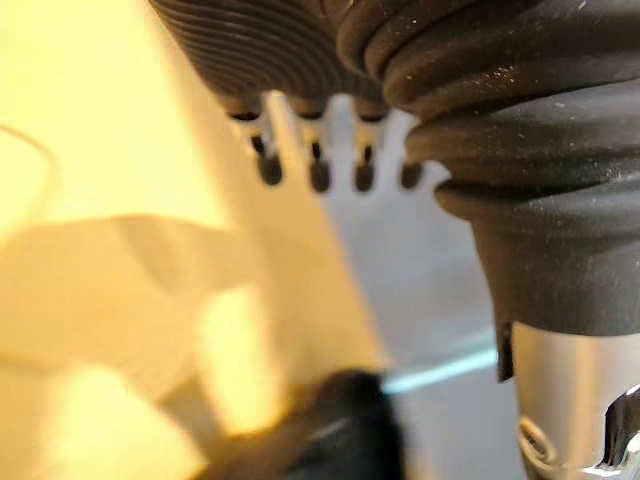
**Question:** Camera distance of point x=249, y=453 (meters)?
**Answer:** 0.143 meters

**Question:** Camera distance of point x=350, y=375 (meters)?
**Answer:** 0.137 meters

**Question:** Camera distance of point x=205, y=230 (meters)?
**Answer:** 0.157 meters

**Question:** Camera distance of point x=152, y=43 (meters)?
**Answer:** 0.159 meters

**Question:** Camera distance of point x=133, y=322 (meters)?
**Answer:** 0.131 meters

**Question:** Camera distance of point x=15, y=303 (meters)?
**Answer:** 0.118 meters

